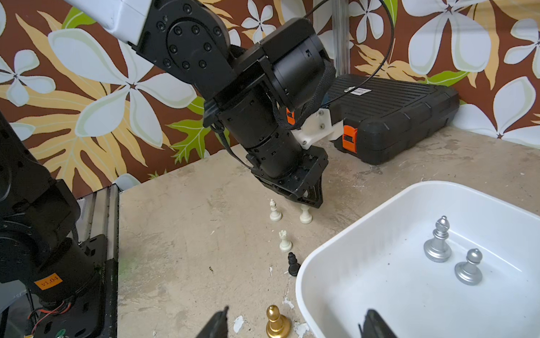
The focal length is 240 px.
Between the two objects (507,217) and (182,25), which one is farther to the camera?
(507,217)

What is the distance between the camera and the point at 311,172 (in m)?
0.29

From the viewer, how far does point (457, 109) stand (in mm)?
535

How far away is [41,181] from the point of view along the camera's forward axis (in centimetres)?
31.5

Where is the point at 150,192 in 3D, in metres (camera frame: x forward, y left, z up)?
(0.572, 0.265, -0.052)

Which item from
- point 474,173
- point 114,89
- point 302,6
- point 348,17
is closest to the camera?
point 474,173

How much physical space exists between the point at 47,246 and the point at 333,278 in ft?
1.09

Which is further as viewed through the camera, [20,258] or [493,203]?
[20,258]

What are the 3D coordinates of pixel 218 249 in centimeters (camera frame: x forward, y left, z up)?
(37.8, 7.7, -11.6)

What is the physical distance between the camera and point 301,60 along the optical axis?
0.777 feet

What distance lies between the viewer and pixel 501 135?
47.9 centimetres

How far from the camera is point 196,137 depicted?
68.7 cm

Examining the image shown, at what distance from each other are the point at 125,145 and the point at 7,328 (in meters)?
0.38

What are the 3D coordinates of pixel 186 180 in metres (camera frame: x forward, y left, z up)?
(0.583, 0.190, -0.026)

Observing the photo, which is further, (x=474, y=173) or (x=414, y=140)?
(x=414, y=140)

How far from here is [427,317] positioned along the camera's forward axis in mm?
223

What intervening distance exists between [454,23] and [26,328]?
33.97 inches

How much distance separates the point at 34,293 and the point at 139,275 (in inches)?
4.89

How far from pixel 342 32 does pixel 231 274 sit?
28.84 inches

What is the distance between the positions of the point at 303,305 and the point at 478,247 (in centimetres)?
23.5

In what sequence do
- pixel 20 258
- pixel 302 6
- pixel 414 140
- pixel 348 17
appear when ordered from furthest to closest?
pixel 348 17 → pixel 302 6 → pixel 414 140 → pixel 20 258

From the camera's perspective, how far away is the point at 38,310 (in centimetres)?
33.7

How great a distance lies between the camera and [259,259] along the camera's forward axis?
13.42 inches
